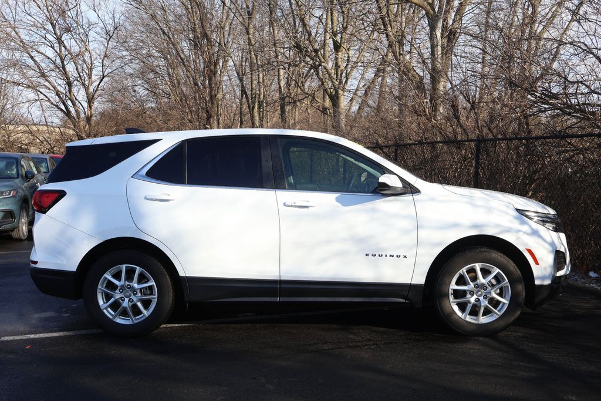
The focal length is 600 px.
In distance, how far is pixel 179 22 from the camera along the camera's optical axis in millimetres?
22594

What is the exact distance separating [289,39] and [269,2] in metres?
1.21

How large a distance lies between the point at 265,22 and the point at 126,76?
15448 millimetres

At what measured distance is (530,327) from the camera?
5574 millimetres

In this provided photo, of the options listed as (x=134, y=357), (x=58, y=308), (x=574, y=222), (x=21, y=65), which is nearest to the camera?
(x=134, y=357)

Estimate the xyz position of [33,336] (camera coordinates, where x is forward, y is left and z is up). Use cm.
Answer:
(527, 236, -120)

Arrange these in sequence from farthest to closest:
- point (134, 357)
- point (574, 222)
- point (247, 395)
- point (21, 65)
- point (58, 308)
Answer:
1. point (21, 65)
2. point (574, 222)
3. point (58, 308)
4. point (134, 357)
5. point (247, 395)

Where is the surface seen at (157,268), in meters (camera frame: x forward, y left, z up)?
(5.13, 1.23, -0.58)

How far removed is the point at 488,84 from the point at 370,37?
431 cm

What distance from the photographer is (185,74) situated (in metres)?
23.7

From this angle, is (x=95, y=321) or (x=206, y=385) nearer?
(x=206, y=385)

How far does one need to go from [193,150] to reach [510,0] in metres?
7.78

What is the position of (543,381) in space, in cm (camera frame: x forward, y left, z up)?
(418, -170, -127)

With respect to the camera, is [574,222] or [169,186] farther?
[574,222]

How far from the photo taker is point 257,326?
18.5 ft

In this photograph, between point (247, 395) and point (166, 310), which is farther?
point (166, 310)

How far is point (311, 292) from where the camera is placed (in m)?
5.12

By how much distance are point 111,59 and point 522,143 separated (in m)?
30.7

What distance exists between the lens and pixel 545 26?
31.1 ft

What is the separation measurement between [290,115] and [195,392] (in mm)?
20224

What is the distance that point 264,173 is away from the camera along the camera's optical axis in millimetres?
5266

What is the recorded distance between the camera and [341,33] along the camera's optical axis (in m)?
17.9

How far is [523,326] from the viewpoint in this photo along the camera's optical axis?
18.4 feet
